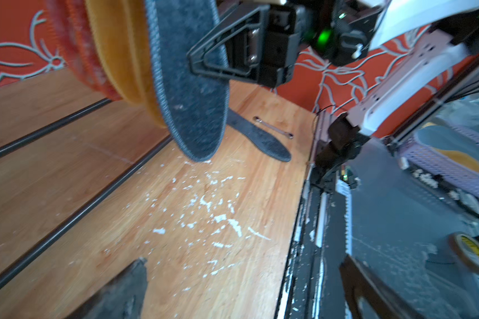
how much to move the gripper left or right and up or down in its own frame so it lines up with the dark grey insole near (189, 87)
0.040 meters left, 0.069 meters up
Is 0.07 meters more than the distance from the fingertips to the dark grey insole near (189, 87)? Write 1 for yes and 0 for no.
0
